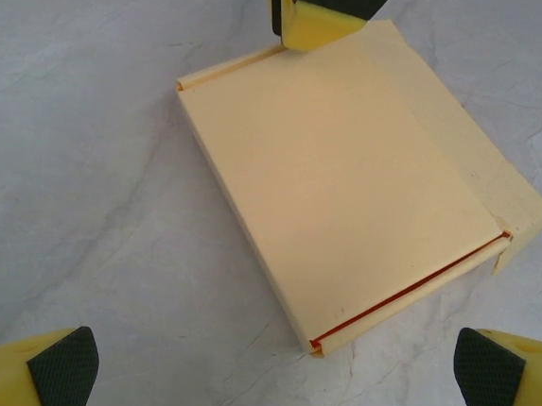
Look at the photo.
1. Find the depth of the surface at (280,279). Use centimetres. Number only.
15.6
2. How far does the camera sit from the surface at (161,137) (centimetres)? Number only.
23.3
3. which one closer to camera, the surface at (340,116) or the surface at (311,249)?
surface at (311,249)
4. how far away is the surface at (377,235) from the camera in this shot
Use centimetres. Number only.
16.3
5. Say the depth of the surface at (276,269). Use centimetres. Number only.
15.7
